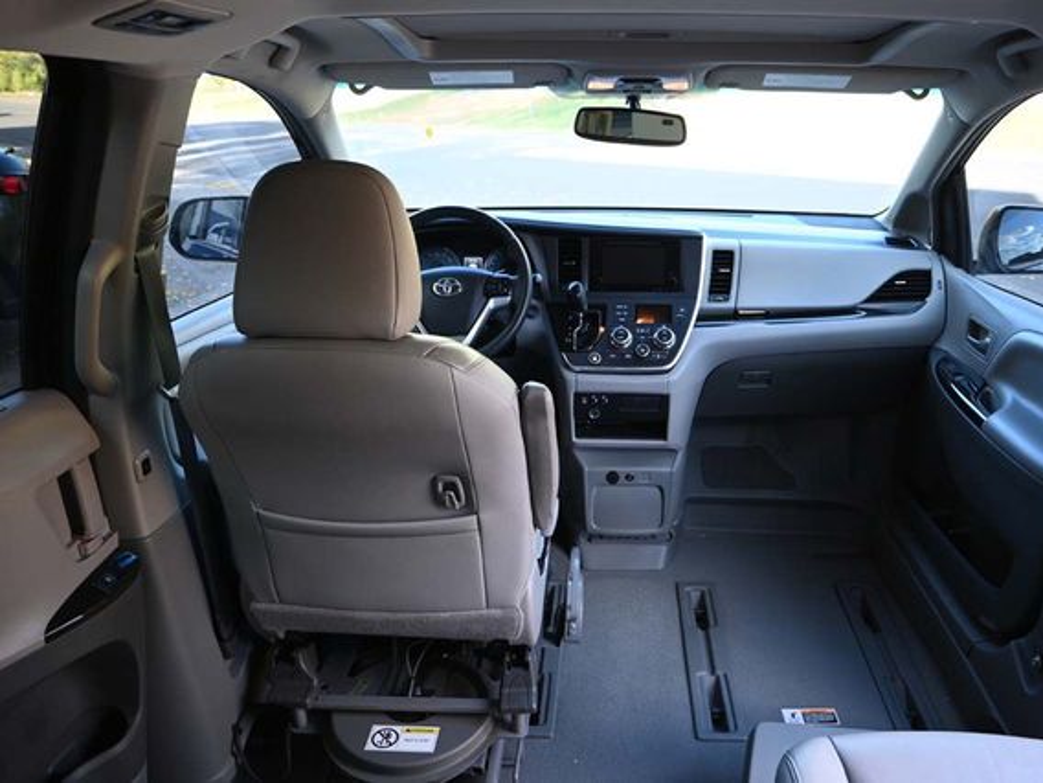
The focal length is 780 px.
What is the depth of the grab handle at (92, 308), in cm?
112.0
